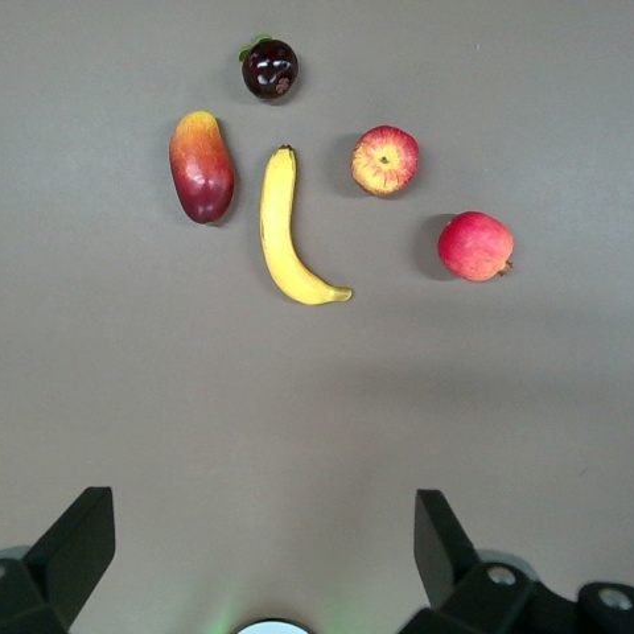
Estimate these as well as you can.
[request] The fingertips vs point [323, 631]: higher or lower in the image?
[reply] higher
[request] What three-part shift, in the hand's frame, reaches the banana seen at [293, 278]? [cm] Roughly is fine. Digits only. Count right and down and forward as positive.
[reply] (1, -8, 44)
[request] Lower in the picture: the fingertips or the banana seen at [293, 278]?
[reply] the fingertips
